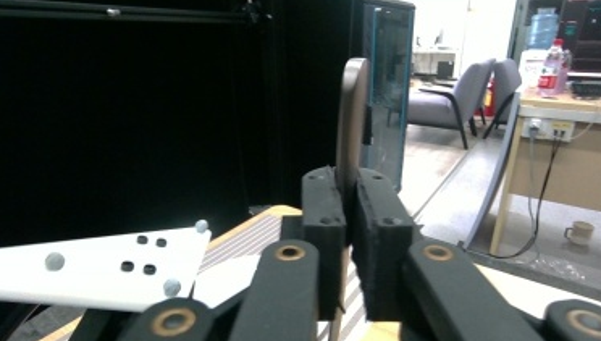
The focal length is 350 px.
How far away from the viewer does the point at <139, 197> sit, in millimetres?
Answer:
I'd estimate 1216 millimetres.
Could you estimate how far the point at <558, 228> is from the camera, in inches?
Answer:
The depth is 72.5 inches.
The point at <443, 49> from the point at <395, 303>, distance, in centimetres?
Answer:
Just about 516.6 centimetres.
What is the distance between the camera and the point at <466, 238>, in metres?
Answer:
It's roughly 1.790 metres from the lens.
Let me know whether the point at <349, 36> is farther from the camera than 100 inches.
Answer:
No.
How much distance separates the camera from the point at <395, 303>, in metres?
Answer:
That's 0.079 metres.
